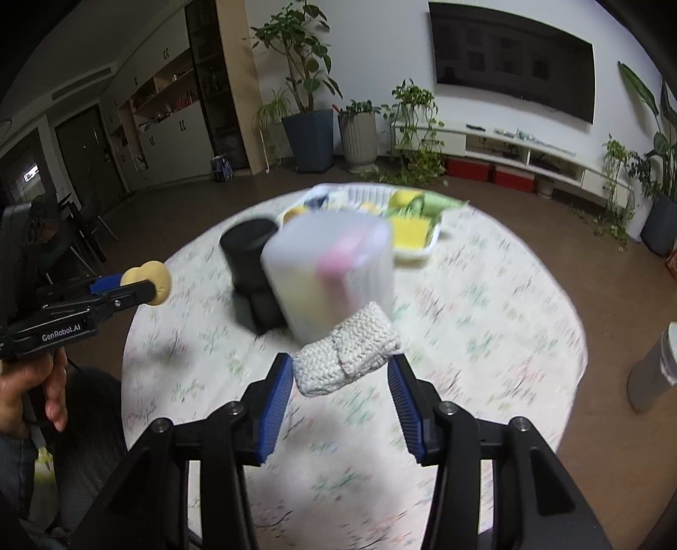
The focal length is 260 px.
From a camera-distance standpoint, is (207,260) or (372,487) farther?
(207,260)

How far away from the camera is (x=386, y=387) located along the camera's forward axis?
238 millimetres

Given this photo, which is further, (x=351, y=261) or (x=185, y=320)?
(x=185, y=320)

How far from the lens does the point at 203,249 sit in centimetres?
46.9

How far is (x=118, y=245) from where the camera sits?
73.72 inches

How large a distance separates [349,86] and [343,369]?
2238 millimetres

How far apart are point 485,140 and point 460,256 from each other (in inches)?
73.82

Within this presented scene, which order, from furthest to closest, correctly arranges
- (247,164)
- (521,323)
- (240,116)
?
(247,164), (240,116), (521,323)

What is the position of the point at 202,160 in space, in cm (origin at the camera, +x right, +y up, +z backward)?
(-158.1, 154.4, -241.0)

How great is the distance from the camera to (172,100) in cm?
206.6

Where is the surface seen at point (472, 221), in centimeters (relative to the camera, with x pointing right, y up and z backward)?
(25.1, 13.5, -42.8)

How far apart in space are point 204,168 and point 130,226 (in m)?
1.091

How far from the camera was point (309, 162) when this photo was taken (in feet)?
6.370

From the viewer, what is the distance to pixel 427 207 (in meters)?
0.360

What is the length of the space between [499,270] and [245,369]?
1.202 feet

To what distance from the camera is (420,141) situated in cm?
149.3

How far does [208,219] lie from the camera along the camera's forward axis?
173.3 cm

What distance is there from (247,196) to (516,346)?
208.8cm

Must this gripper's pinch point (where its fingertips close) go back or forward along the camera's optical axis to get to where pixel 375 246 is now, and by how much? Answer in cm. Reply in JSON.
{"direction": "forward", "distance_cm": 7.0}

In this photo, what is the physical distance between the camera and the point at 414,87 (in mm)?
1341

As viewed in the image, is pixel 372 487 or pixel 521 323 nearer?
pixel 372 487

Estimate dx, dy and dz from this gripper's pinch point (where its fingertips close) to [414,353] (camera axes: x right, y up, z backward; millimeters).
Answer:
(78, -26, -132)

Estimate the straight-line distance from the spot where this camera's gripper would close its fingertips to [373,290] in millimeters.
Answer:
92

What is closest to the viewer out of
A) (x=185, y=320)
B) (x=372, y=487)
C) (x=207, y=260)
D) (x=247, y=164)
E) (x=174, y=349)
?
(x=372, y=487)

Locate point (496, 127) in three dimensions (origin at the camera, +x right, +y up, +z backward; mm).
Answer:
(1208, 1279, -1413)

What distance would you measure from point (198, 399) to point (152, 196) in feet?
12.569

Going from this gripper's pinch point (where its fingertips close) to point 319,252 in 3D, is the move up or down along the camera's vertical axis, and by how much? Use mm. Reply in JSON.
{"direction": "up", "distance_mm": 69}
